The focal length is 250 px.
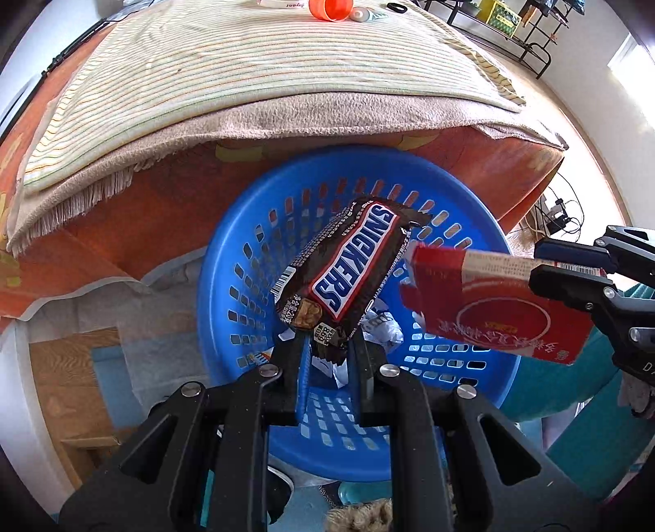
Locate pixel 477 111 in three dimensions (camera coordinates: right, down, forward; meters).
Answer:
(0.127, -0.125, 0.160)

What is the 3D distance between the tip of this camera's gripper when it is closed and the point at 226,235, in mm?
83

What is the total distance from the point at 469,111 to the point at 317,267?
17.7 centimetres

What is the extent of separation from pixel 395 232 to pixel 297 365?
66 mm

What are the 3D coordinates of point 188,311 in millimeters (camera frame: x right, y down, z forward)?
(-225, 85, 353)

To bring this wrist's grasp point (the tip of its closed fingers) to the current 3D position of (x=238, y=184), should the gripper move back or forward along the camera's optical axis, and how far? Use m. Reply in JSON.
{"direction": "forward", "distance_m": 0.043}

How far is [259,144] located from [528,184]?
0.37 meters

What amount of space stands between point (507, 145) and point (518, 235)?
18.72 inches

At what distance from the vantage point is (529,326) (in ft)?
0.34

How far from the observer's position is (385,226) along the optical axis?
4.19 inches

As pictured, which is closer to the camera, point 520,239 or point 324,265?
point 324,265

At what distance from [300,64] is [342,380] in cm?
36.2

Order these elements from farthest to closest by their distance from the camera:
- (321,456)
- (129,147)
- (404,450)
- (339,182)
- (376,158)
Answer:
(339,182), (376,158), (321,456), (129,147), (404,450)

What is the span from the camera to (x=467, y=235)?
0.693 ft

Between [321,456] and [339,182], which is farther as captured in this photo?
[339,182]

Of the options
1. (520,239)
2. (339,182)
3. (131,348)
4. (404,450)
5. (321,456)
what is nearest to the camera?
(404,450)

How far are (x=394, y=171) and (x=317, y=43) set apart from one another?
0.13m

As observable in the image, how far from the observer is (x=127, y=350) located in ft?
1.00

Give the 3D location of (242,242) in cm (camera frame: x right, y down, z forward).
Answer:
(-6.2, -1.2, 17.4)

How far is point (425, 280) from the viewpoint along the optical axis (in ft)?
0.51

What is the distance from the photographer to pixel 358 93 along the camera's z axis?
0.13 meters

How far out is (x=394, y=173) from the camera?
207 millimetres

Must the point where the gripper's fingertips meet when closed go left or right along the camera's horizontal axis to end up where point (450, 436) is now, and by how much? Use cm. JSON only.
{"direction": "right", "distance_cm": 3.6}

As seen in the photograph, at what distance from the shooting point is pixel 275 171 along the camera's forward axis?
165mm

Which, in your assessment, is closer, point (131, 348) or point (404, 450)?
point (404, 450)

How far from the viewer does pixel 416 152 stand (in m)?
0.20

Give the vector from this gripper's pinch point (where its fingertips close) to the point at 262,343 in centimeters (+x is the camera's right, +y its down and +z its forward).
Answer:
(-7.1, 5.8, 12.5)
